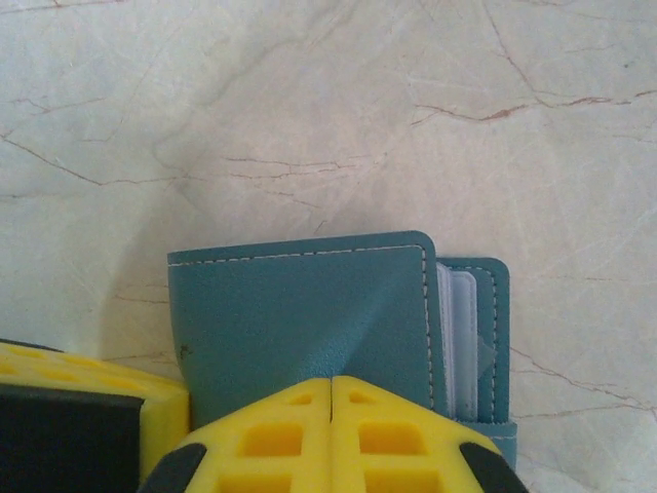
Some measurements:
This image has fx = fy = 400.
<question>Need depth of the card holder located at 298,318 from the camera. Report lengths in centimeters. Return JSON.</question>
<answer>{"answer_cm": 9.4}</answer>
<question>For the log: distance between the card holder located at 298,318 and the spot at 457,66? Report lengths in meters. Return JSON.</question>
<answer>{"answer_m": 0.079}</answer>
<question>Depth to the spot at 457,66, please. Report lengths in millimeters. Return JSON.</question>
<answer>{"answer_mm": 109}</answer>
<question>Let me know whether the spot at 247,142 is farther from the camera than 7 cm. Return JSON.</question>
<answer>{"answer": true}</answer>
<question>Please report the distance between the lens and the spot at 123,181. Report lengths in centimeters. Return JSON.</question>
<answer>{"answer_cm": 11.1}</answer>
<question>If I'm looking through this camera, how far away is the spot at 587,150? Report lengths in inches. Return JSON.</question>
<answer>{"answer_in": 4.2}</answer>
